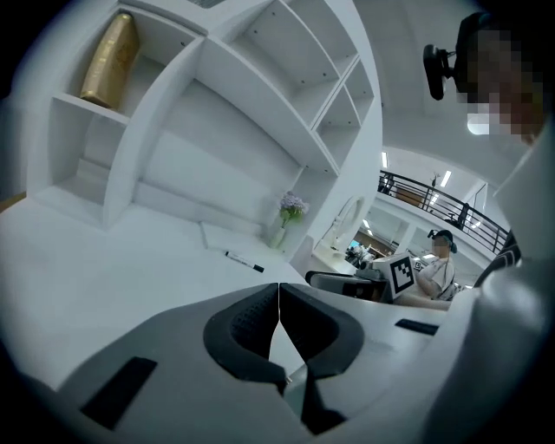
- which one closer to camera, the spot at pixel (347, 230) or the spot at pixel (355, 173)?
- the spot at pixel (355, 173)
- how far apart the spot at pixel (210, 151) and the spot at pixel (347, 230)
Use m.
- 1.87 m
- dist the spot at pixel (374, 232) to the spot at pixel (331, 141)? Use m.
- 4.70 m
